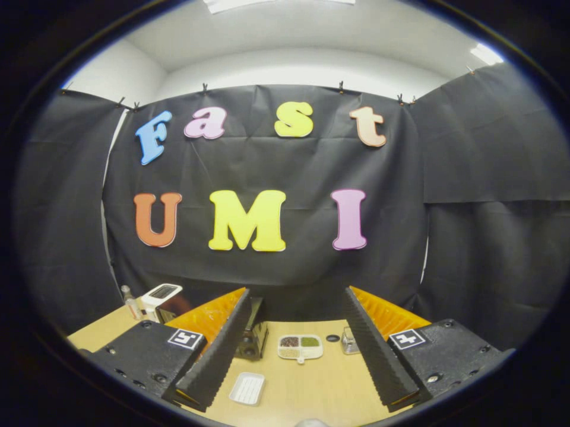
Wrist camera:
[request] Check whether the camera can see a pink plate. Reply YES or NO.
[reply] NO
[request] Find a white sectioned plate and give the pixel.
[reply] column 300, row 347
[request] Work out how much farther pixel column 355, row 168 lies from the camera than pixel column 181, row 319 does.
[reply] Approx. 71.7 cm
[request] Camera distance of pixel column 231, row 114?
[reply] Approx. 82.6 cm
